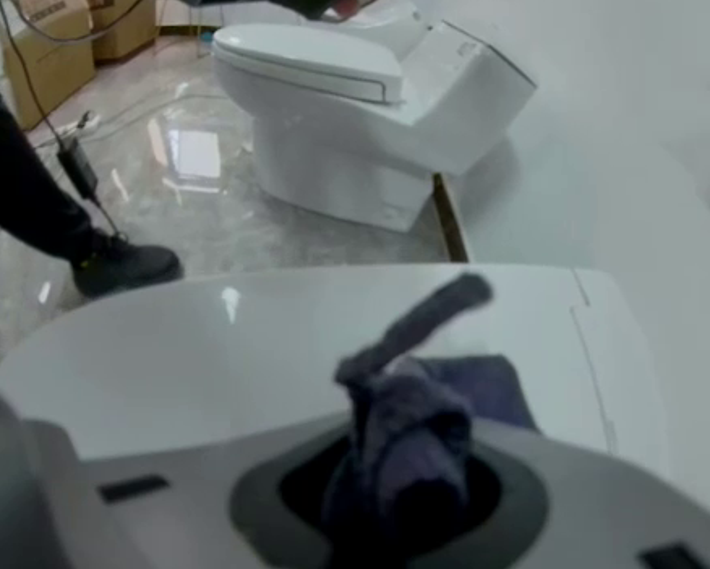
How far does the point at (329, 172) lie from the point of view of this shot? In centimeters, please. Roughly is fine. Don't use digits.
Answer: sixty-six centimetres
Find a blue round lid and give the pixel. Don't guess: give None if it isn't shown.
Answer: None
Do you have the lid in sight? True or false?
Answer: true
